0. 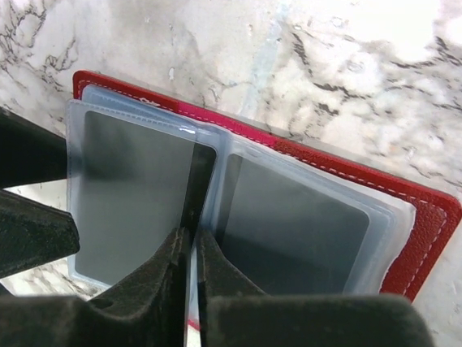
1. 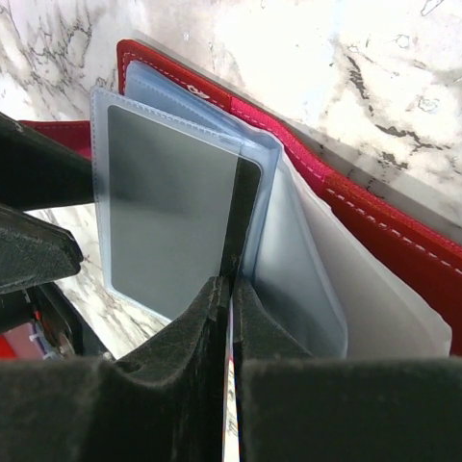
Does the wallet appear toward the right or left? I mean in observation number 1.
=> right
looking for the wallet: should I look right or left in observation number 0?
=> right
